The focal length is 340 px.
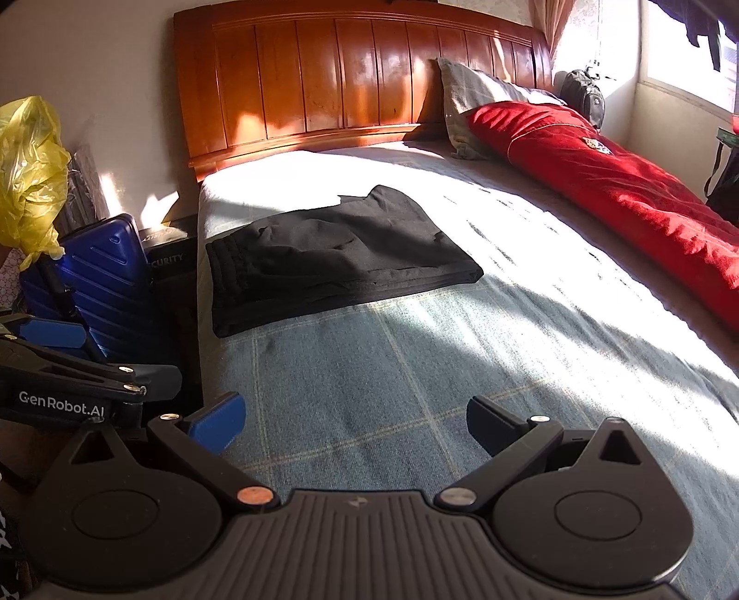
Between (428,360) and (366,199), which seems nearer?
(428,360)

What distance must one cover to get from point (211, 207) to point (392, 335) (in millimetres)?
547

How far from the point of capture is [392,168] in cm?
81.3

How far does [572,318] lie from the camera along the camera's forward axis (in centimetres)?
39.2

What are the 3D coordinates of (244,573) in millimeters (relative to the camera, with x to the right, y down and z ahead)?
(-17, 38, 38)

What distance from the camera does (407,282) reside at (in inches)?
16.31

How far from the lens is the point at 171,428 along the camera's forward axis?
0.082 m

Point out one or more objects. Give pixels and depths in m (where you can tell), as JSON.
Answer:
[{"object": "wooden headboard", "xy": [351, 88], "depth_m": 0.918}, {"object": "blue-green checked sheet", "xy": [416, 369], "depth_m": 0.336}, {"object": "yellow plastic bag", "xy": [28, 171]}, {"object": "red quilt", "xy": [624, 194], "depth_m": 0.546}, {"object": "black box", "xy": [171, 263], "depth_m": 0.976}, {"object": "grey pillow", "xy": [467, 102], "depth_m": 0.943}]

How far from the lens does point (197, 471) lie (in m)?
0.064

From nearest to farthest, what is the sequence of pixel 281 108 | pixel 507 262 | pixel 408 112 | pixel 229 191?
pixel 507 262, pixel 229 191, pixel 281 108, pixel 408 112

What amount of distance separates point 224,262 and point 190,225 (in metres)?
0.755

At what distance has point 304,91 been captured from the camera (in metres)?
0.877

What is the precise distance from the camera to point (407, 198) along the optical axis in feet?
1.929

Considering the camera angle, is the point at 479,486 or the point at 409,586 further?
the point at 479,486

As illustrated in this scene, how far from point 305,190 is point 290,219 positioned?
23.2 cm

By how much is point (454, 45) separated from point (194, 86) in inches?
35.24

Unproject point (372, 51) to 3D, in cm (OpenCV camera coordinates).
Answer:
(4.1, -85.7, 86.3)

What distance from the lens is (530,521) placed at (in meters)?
0.047
